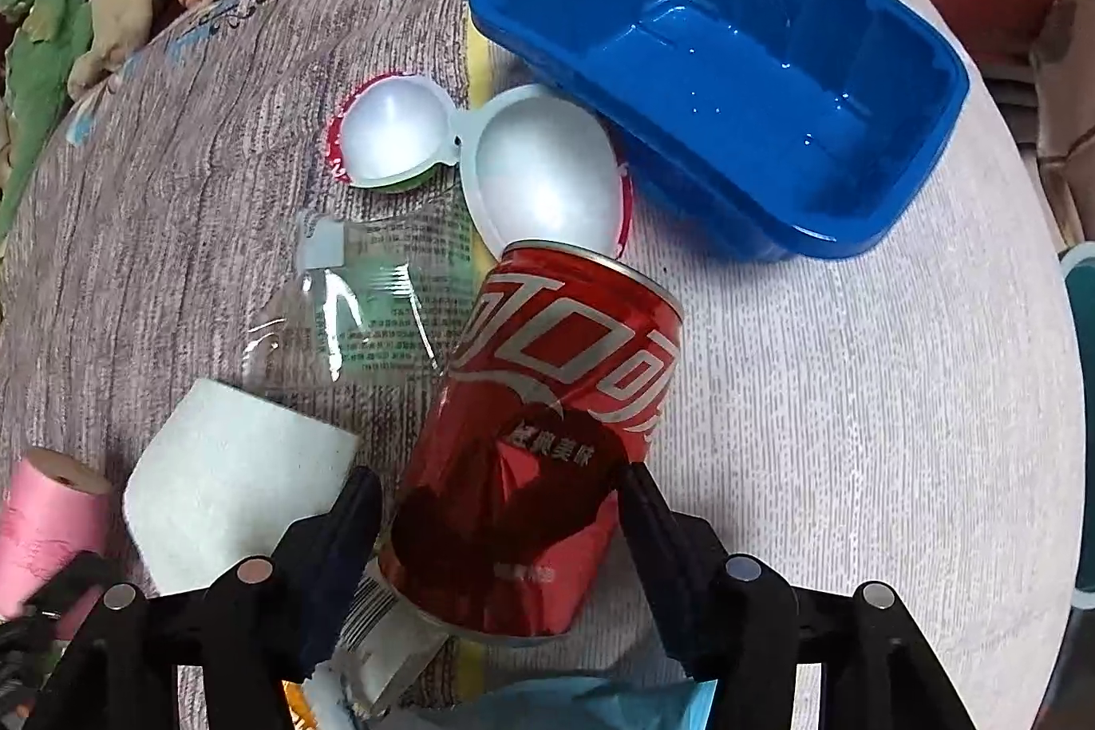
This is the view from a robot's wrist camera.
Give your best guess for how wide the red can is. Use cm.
4.5cm
